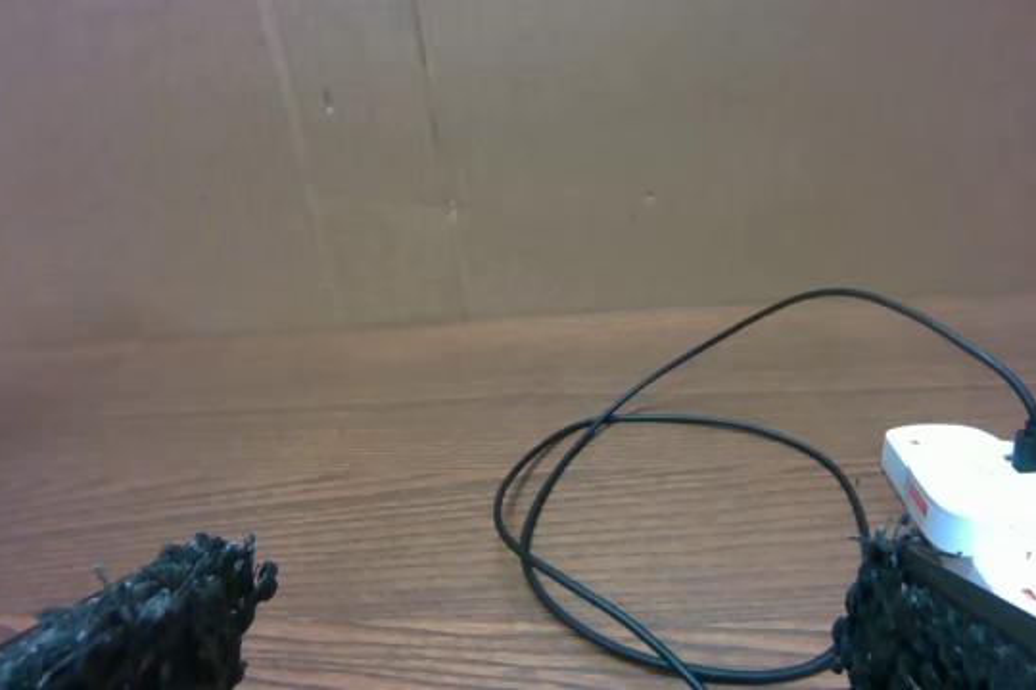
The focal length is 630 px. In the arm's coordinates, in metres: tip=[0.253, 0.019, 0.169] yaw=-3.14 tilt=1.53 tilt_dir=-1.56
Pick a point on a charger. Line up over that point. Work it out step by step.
Charger: pixel (987, 487)
Spot straight below the gripper: below the image
Offset right in the image: about 0.178 m
Offset up in the image: about 0.151 m
Image right, in the arm's axes = (cos(yaw), sin(yaw)) = (cos(-3.14), sin(-3.14)) = (-1.000, -0.002)
Image up, in the arm's axes = (-sin(yaw), cos(yaw)) = (0.002, -1.000)
Move = offset right * image right + offset up * image up = 0.178 * (-1.000, -0.002) + 0.151 * (0.002, -1.000) = (-0.178, -0.151) m
Target = tip + move = (0.253, 0.019) + (-0.178, -0.151) = (0.075, -0.132) m
Length of the move = sqrt((-0.178)^2 + (-0.151)^2) = 0.233 m
Already lined up (within 0.02 m)? 0.233 >= 0.02, so no
